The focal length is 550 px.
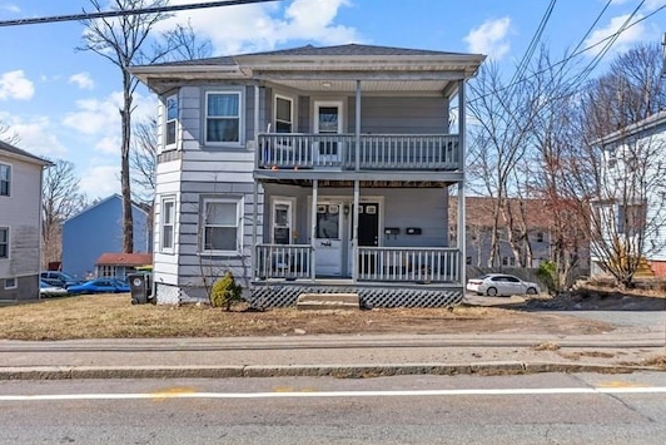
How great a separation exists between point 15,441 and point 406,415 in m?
3.53

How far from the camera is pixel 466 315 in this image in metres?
12.7

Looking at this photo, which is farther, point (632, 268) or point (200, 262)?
point (632, 268)

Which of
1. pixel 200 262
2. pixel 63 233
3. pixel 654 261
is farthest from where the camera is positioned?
pixel 63 233

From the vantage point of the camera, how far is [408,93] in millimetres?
16190

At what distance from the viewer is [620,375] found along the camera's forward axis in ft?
22.1

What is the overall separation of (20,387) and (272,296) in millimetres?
8089

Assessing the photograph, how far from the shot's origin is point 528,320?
454 inches

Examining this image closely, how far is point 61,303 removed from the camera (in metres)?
17.7

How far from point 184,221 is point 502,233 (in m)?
41.9

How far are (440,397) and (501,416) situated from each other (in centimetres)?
80

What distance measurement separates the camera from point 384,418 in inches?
206

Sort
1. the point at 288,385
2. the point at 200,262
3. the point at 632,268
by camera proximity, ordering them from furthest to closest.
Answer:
the point at 632,268, the point at 200,262, the point at 288,385

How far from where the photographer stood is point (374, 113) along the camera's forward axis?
53.5ft

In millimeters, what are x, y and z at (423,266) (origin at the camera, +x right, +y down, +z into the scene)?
(2384, 1155, 14546)

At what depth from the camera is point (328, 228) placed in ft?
53.4

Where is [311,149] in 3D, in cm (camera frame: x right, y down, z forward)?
(-59, -194, 1470)

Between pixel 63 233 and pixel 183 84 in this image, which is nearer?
pixel 183 84

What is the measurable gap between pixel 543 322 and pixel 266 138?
26.8 ft

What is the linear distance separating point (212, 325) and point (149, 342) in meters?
2.14

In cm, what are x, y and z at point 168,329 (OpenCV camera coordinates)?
(-307, 198, 1010)

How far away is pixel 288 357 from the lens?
24.7ft

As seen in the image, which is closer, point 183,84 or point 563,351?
point 563,351
